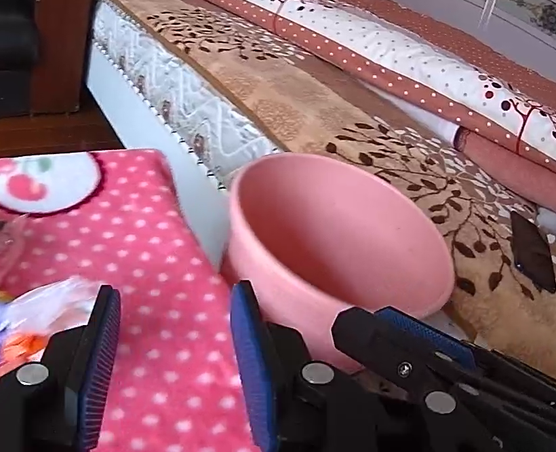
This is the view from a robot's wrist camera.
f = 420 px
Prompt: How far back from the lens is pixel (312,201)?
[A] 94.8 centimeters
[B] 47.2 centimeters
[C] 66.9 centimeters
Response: [B] 47.2 centimeters

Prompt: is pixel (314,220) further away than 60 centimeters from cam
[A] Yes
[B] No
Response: [B] No

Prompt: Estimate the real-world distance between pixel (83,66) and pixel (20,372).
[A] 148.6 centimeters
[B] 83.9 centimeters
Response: [A] 148.6 centimeters

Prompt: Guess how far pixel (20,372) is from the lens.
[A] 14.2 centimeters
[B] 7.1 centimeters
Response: [B] 7.1 centimeters

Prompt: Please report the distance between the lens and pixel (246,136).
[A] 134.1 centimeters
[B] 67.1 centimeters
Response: [B] 67.1 centimeters

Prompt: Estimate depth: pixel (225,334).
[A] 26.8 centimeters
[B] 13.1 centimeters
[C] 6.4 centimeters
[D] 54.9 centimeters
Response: [A] 26.8 centimeters

